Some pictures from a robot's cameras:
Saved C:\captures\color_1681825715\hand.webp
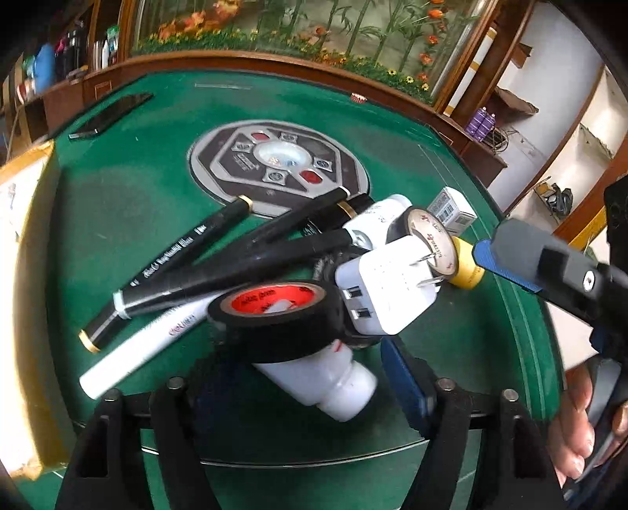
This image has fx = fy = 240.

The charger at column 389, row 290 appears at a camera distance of 0.109 m.
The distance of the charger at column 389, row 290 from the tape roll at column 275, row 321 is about 0.057 m.
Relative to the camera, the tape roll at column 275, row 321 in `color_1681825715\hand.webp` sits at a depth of 0.081 m.
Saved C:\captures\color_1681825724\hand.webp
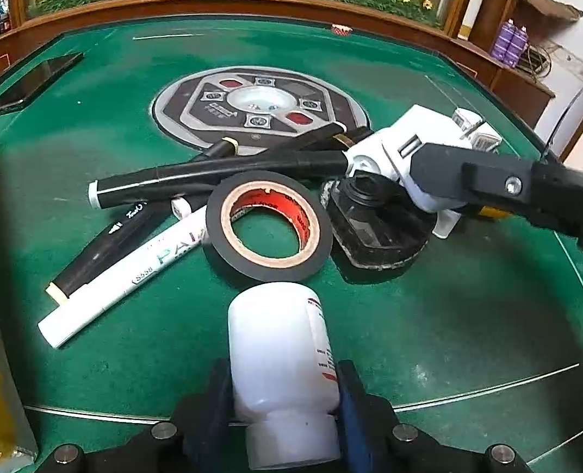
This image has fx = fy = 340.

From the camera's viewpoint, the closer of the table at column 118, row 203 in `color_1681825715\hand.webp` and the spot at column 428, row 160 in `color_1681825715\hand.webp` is the table at column 118, row 203 in `color_1681825715\hand.webp`.
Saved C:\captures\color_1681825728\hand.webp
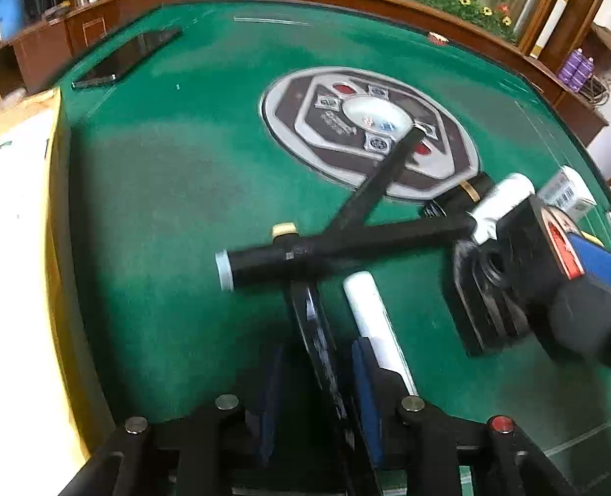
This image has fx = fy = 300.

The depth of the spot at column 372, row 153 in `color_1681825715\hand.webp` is 0.300 m.
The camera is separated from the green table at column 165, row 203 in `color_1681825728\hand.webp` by 0.159 m.
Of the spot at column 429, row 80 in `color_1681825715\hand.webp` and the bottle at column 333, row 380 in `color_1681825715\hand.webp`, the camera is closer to the bottle at column 333, row 380 in `color_1681825715\hand.webp`.
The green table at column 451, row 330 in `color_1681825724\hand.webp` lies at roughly 0.153 m from the camera.
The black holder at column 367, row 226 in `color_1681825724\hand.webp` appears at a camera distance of 0.164 m.
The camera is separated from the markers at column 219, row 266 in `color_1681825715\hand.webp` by 0.117 m.
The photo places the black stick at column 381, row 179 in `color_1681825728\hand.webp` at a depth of 0.175 m.
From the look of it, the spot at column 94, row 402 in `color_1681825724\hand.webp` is 0.103 m from the camera.
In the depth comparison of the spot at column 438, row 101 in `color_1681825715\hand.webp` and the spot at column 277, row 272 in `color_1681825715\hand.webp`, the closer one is the spot at column 277, row 272 in `color_1681825715\hand.webp`.
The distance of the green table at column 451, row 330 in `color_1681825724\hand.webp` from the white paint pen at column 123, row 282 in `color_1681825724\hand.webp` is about 0.159 m.
